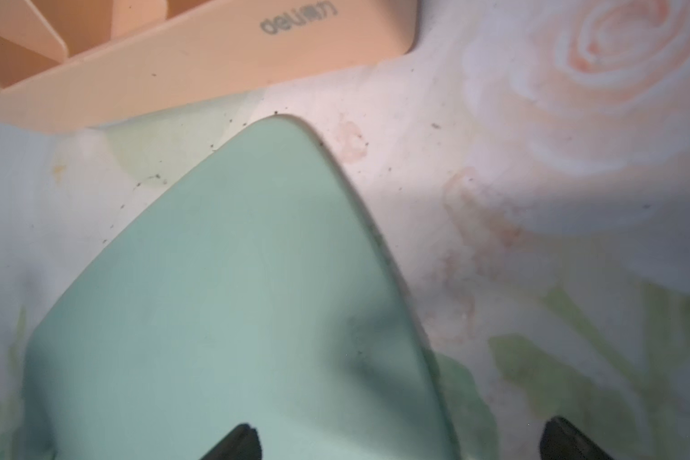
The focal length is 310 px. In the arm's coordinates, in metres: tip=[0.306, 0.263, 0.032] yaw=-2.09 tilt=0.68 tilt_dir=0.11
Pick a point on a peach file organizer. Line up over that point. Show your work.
Peach file organizer: at (76, 52)
Spot straight below the gripper: (414, 406)
Error right in the picture ≈ -0.155 m
Error up in the picture ≈ 0.144 m
Picture right, in the arm's axes = (cos(yaw), sin(yaw)) = (cos(-2.09), sin(-2.09)) = (-0.496, -0.868)
Picture up, in the arm's axes = (-sin(yaw), cos(yaw)) = (0.868, -0.496)
Move = error right × picture right + error up × picture up = -0.155 × (-0.496, -0.868) + 0.144 × (0.868, -0.496) = (0.202, 0.063) m
New position = tip + move = (0.306, 0.263) + (0.202, 0.063) = (0.508, 0.326) m
Length of the move = √(0.202² + 0.063²) = 0.212 m
Lined up to begin with (within 0.02 m)? 0.212 ≥ 0.02, so no
